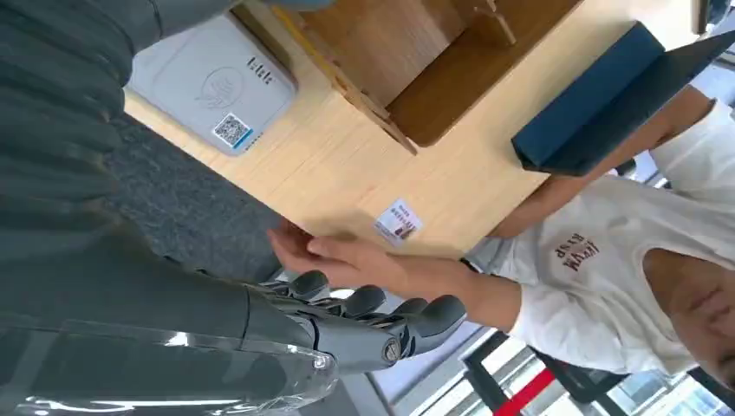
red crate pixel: red crate not visible
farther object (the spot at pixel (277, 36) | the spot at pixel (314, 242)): the spot at pixel (314, 242)
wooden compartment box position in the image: (416, 52)
